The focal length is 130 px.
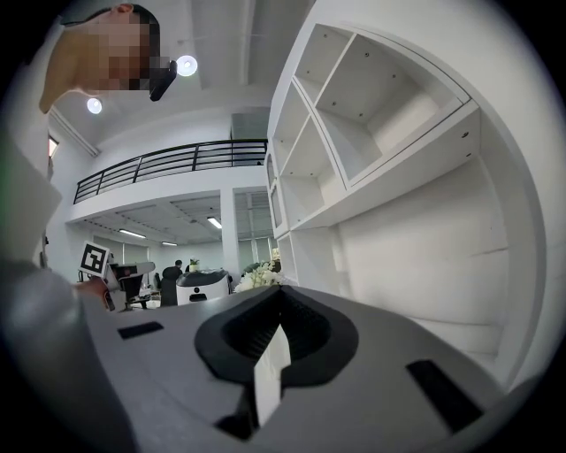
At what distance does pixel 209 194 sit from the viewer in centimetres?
214.2

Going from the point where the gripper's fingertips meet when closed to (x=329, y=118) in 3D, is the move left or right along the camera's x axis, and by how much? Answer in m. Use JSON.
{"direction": "right", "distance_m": 0.152}

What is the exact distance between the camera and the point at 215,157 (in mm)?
2360

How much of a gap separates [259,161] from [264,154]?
0.198m

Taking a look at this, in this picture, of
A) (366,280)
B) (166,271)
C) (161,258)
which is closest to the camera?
(366,280)

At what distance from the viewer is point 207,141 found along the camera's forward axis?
2.632 meters

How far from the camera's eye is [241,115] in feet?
9.383

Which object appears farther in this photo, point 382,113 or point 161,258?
point 161,258

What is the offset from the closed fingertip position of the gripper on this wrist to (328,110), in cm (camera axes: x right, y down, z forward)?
(15.8, -42.2, 24.1)

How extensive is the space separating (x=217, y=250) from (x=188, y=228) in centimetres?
176.2

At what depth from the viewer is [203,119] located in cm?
264.2

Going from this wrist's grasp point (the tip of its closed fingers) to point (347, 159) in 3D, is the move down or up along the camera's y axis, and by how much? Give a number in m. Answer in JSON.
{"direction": "up", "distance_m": 0.212}

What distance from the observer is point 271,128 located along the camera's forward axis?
2.014m

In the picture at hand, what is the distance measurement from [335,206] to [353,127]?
0.955 feet

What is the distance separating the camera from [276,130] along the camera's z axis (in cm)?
72.8

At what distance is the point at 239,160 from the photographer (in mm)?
2430

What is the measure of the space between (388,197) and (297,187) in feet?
1.548

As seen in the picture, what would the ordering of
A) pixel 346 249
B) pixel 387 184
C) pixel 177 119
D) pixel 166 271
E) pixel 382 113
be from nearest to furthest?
pixel 387 184, pixel 382 113, pixel 346 249, pixel 166 271, pixel 177 119

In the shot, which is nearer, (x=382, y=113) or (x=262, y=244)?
(x=382, y=113)

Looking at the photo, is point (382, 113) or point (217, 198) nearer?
point (382, 113)

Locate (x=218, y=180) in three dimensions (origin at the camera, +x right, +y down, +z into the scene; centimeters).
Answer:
(-108.0, -70.5, 207.7)

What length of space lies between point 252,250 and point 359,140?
5.987 metres

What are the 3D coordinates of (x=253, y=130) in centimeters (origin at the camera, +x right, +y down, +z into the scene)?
(-85.1, -267.8, 337.9)

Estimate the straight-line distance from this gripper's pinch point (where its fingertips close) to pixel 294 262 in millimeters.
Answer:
535

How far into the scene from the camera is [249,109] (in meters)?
2.745

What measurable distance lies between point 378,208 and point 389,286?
320 millimetres

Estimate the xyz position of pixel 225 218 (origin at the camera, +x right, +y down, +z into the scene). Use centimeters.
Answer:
(-89.7, -6.9, 197.8)
